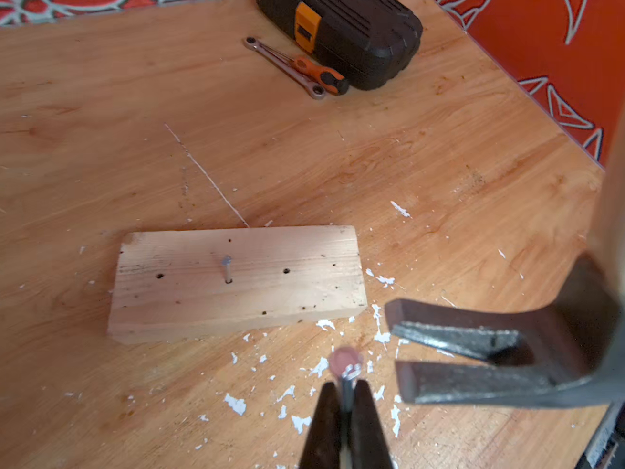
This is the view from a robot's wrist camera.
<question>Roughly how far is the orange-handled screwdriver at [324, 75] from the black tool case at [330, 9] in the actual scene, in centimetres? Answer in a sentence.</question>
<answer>The estimated distance from the black tool case at [330, 9] to the orange-handled screwdriver at [324, 75] is 8.5 cm.</answer>
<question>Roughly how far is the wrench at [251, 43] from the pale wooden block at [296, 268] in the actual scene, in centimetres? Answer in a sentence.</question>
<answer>The estimated distance from the pale wooden block at [296, 268] to the wrench at [251, 43] is 34.7 cm.</answer>
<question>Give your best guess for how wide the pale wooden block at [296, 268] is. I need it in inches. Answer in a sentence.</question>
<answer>Measured across, the pale wooden block at [296, 268] comes to 3.3 in.</answer>
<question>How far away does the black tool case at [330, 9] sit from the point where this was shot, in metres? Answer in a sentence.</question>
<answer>The black tool case at [330, 9] is at a depth of 0.448 m.</answer>
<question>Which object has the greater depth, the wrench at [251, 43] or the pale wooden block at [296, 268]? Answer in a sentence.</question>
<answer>Of the wrench at [251, 43] and the pale wooden block at [296, 268], the more distant from the viewpoint is the wrench.</answer>
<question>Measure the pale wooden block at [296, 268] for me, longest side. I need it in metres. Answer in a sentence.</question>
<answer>Measured along its longest side, the pale wooden block at [296, 268] is about 0.202 m.</answer>
